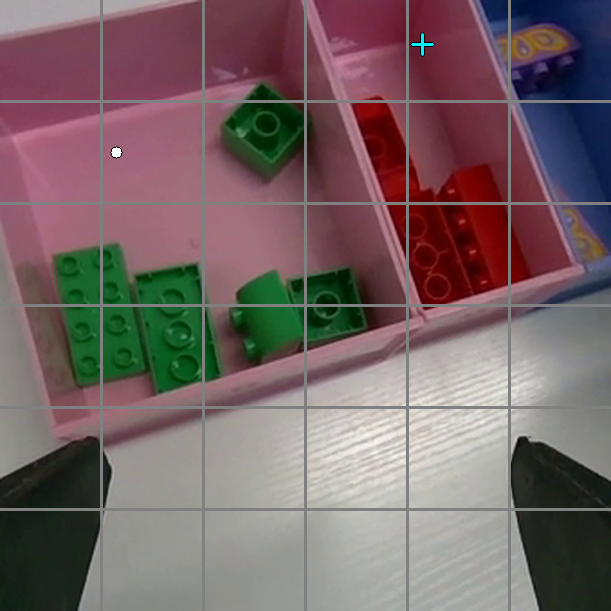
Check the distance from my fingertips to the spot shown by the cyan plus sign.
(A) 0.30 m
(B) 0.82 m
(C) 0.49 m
(A)
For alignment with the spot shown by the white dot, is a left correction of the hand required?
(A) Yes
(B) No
(A)
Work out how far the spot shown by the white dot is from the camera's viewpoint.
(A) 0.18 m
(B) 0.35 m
(B)
